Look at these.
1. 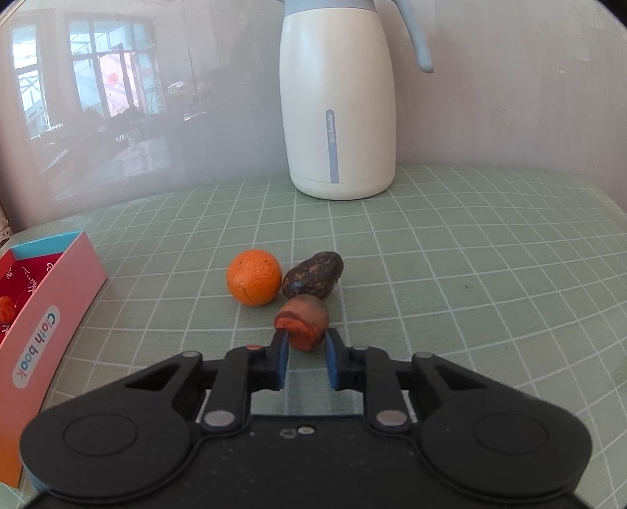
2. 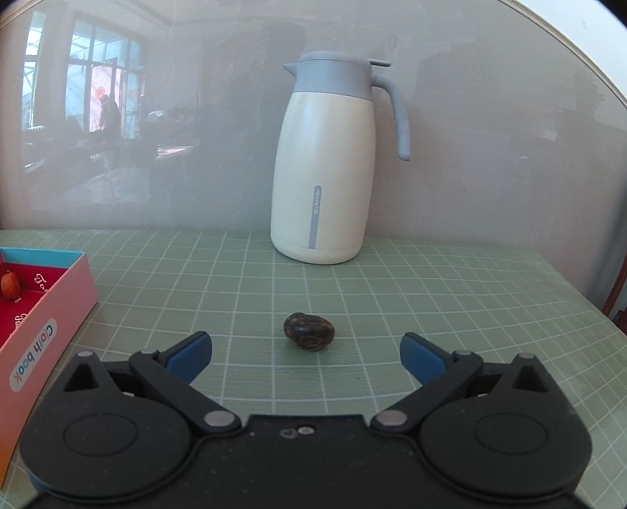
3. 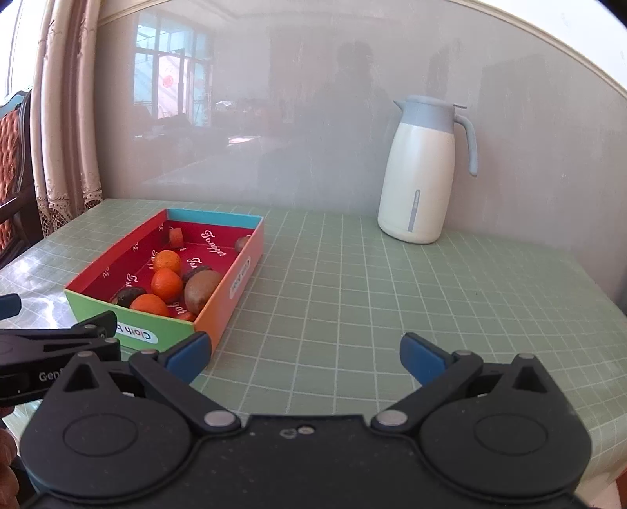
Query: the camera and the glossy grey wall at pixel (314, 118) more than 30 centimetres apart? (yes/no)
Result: Yes.
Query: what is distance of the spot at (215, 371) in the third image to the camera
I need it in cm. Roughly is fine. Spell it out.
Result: Twenty-five centimetres.
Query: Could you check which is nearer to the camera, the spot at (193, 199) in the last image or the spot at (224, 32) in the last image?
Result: The spot at (224, 32) in the last image.
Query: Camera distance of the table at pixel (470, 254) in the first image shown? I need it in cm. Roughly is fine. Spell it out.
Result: Twenty-two centimetres.
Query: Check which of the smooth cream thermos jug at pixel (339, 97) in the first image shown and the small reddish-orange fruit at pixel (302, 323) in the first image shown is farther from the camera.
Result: The smooth cream thermos jug.
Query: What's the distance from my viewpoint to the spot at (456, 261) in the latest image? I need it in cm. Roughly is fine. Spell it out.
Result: Forty-seven centimetres.
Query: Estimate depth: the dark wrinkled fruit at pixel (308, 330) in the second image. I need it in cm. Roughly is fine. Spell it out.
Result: Twenty-two centimetres.
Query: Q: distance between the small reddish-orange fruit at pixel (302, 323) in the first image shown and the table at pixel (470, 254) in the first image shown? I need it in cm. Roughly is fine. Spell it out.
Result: Seventeen centimetres.
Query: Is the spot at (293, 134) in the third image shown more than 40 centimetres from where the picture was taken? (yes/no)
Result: Yes.
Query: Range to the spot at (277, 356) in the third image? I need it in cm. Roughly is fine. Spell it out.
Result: Twenty-seven centimetres.
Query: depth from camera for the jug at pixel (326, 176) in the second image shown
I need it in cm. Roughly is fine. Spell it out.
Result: Thirty-two centimetres.
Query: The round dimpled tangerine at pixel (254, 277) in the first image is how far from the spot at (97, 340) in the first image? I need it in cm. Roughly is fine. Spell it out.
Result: Fifteen centimetres.
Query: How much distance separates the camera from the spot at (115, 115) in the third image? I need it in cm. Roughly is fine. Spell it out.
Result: Fifty-eight centimetres.
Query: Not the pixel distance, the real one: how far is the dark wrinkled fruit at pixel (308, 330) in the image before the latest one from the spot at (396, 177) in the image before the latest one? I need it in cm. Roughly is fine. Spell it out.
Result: Thirty-four centimetres.
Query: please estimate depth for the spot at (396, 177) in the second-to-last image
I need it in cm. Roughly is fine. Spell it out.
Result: Forty-five centimetres.
